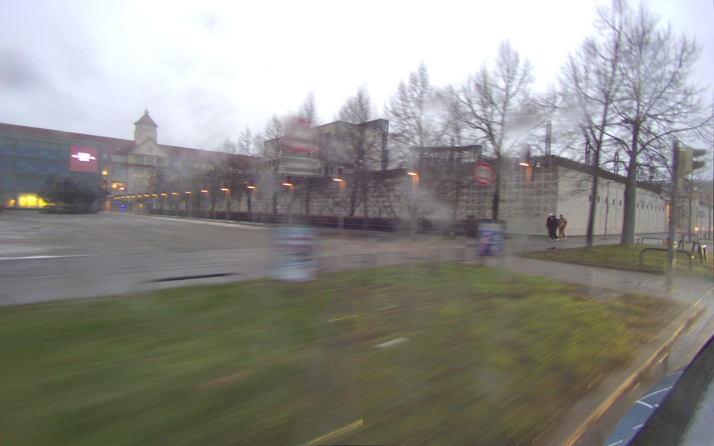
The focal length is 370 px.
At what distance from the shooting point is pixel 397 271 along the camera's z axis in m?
8.63

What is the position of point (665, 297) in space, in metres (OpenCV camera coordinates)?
(5.81, 1.42, 6.85)

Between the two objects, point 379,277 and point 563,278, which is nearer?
point 379,277

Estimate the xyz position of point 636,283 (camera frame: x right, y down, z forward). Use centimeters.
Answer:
(665, 144, 863)

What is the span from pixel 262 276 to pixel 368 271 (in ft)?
7.91

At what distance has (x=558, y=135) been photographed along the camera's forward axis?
16738 millimetres

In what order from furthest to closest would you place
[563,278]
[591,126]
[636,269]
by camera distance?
[591,126] → [636,269] → [563,278]

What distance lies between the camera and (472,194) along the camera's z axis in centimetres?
3487

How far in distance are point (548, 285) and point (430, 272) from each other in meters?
2.47

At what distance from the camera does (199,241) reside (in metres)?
14.3

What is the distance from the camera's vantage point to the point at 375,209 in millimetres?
45029

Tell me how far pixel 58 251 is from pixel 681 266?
17540 mm

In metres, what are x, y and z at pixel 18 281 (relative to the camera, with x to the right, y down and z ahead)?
(-6.03, 1.09, 6.68)

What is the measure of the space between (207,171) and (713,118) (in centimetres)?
5734

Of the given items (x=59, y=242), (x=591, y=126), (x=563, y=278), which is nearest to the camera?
(x=563, y=278)

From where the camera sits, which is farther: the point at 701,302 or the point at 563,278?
the point at 563,278

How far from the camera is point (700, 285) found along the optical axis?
8504 millimetres

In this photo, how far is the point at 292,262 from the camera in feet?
32.9

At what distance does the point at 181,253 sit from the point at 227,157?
4318 cm

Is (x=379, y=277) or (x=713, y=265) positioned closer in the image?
(x=379, y=277)

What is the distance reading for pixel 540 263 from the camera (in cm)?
1126

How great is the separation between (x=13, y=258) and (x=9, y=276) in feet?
7.05

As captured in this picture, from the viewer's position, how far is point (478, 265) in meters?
9.95
